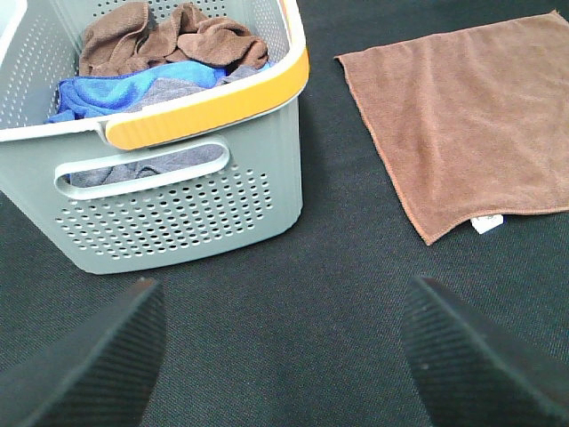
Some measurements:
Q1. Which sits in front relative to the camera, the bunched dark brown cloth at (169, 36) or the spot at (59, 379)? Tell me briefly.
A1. The spot at (59, 379), by the look of it.

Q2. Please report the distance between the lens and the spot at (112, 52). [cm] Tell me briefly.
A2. I'd estimate 53.5 cm.

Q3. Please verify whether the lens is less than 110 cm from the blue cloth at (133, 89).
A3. Yes

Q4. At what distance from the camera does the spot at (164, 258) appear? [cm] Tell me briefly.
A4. About 40.0 cm.

